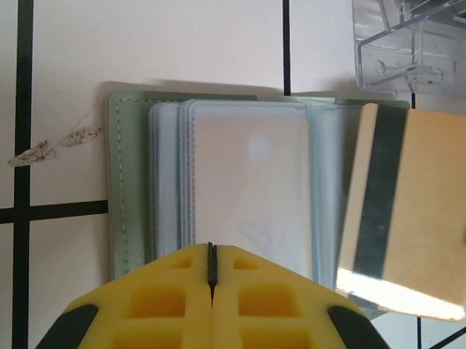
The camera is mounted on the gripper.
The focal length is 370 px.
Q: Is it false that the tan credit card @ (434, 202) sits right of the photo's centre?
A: No.
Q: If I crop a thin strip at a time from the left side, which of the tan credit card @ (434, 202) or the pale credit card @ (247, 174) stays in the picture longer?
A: The tan credit card.
